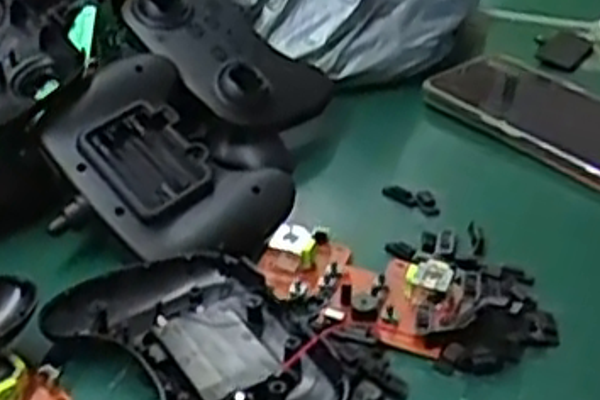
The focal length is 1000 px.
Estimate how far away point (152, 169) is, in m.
0.467
